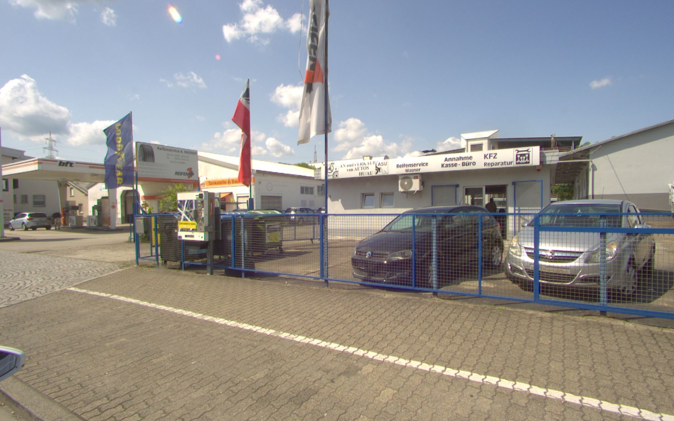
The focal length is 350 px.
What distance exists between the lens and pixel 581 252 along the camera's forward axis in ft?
16.6

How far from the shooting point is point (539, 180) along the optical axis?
12498 mm

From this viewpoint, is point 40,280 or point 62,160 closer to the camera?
point 40,280

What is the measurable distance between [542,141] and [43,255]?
262ft

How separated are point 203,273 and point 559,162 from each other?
11666mm

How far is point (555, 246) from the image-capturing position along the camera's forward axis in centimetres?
511

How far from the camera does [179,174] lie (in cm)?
1056

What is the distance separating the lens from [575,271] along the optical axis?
504cm

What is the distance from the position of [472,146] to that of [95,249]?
247ft

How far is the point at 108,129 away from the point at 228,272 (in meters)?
13.7

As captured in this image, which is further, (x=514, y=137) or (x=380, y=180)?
(x=514, y=137)

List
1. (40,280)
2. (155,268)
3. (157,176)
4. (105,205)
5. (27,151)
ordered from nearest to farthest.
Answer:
(40,280) < (155,268) < (157,176) < (105,205) < (27,151)

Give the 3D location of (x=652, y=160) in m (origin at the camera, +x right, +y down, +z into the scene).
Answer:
(23.04, -3.50, 25.76)

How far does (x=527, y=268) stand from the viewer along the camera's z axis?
5.48 metres

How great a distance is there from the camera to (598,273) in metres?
4.91

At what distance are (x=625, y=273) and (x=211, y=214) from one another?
7446 mm

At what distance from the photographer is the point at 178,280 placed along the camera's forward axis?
278 inches

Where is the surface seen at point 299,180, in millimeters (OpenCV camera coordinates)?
(-3734, -2896, 35219)

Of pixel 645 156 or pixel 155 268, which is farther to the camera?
pixel 645 156

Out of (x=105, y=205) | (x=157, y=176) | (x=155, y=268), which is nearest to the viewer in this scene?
(x=155, y=268)

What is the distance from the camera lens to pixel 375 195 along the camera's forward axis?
16.1 m

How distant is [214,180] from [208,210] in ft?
87.8

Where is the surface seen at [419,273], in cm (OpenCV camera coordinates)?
(142, 105, 607)
